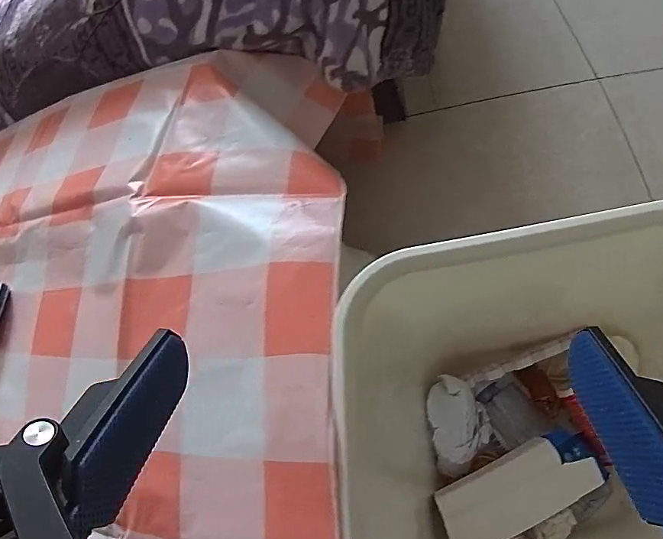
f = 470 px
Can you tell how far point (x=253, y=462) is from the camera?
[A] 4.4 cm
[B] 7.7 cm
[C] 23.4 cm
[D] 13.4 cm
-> C
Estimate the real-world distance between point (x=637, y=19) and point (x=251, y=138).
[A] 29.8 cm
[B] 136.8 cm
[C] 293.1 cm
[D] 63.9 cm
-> D
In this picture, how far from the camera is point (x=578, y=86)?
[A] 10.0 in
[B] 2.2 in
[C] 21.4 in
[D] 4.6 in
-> C
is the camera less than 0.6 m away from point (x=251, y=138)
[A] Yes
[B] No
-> A
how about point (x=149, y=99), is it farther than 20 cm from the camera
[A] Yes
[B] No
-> A
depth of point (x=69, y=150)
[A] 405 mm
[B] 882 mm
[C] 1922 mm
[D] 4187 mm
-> A
